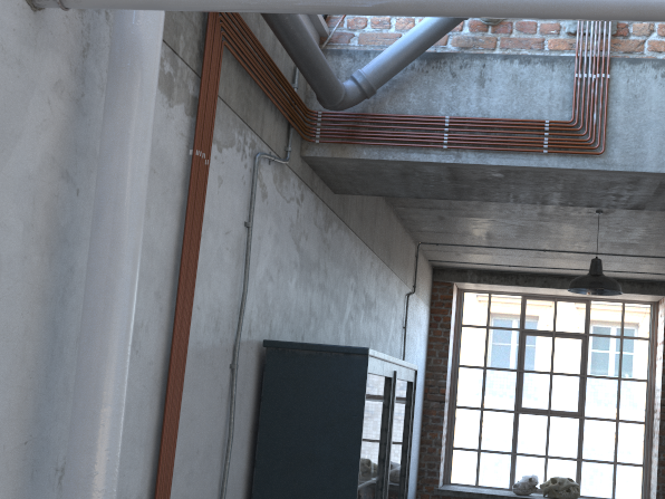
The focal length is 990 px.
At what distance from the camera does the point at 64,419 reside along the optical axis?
313cm

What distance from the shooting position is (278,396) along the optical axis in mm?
5174

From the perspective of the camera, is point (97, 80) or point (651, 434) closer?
point (97, 80)

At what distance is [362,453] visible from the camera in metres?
5.32

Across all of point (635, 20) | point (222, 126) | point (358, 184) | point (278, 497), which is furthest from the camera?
point (358, 184)

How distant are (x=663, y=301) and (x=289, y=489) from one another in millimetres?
9783

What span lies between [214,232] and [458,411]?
10.6m

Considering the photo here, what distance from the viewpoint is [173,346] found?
12.9 feet

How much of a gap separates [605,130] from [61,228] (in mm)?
3508

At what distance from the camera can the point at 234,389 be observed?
479 cm

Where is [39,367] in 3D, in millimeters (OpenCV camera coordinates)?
(-862, 349, 2957)

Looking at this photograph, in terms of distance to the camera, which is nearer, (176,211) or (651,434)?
(176,211)

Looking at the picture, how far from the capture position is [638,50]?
18.8 feet

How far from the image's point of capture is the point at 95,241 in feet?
9.44

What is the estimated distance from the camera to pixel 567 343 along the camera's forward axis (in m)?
14.3

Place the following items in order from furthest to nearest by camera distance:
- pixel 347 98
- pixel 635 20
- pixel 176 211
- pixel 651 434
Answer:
pixel 651 434
pixel 347 98
pixel 176 211
pixel 635 20

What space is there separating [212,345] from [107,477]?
1738 millimetres

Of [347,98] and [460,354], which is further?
[460,354]

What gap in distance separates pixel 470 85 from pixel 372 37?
2.33ft

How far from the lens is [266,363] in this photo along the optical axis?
5231 mm

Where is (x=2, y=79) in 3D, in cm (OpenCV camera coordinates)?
(-87, -45, 267)

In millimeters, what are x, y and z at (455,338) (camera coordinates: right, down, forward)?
(1821, 1318, 14522)

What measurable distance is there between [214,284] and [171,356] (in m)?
0.65
